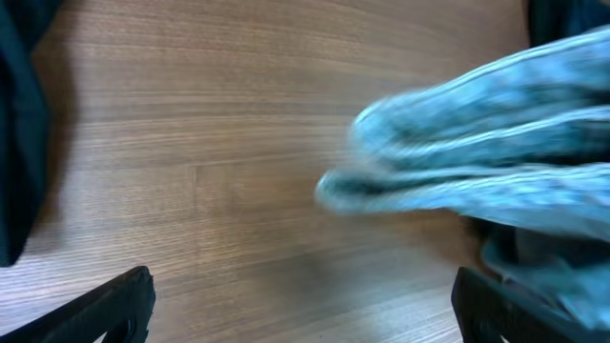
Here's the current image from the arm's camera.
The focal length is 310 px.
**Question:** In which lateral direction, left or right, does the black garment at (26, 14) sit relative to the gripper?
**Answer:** Left.

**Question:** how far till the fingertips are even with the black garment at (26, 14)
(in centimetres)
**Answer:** 17.0 centimeters.

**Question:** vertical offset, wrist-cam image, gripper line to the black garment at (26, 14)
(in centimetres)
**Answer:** Up by 7.7 centimeters.

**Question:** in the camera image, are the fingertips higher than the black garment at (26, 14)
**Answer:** No.

